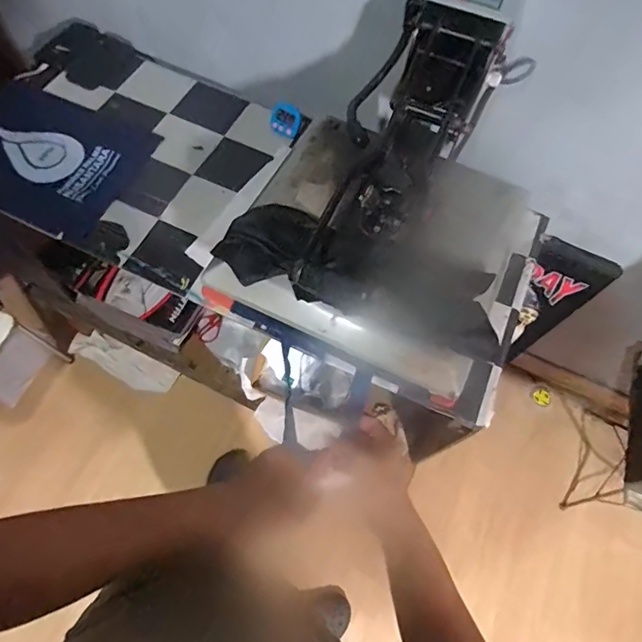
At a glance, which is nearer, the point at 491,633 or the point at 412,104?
the point at 412,104

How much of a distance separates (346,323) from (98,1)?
4.076 ft

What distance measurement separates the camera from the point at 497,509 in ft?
4.82

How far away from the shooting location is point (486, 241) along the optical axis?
0.66m

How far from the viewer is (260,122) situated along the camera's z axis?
1023mm

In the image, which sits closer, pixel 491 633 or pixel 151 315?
pixel 151 315

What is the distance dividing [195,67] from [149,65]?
0.40 meters

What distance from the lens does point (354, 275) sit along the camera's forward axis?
0.61 metres

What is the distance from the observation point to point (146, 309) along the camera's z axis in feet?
4.02

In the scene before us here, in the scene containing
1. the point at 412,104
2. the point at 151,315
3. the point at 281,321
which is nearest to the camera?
the point at 281,321

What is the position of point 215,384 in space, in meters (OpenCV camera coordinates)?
(-0.289, 0.173, 1.212)

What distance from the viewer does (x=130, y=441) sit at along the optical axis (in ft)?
5.04

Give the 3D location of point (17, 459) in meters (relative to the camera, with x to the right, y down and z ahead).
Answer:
(-1.044, 0.478, 1.521)

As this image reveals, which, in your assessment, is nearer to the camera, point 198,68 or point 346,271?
point 346,271

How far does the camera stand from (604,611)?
1366 millimetres

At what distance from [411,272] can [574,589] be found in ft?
4.52

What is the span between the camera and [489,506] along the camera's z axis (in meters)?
1.47

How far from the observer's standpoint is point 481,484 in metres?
1.47

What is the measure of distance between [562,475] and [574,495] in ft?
0.26

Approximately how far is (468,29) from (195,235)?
1.897 ft

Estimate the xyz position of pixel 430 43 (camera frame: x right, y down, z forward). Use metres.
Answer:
(0.169, -0.429, 0.684)

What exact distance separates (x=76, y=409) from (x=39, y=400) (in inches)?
4.95

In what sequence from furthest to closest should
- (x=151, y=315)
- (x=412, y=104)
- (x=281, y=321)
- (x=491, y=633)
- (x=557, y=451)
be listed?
1. (x=557, y=451)
2. (x=491, y=633)
3. (x=151, y=315)
4. (x=412, y=104)
5. (x=281, y=321)
